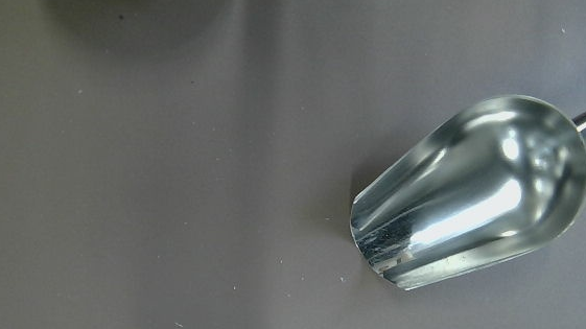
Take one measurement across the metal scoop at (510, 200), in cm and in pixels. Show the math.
Real size: about 10.1 cm
Edge pixels: (479, 103), (527, 253)
Apparent size = sqrt((527 - 479)^2 + (253 - 103)^2) = 157 px
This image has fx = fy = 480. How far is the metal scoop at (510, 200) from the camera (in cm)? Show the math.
Depth = focal length * real size / apparent size = 480 * 10.1 / 157 = 30.9 cm
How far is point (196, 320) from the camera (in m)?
0.340
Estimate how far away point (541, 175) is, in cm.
30.2
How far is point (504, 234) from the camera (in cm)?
30.9
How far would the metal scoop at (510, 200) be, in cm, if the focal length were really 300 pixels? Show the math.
Depth = focal length * real size / apparent size = 300 * 10.1 / 157 = 19.3 cm
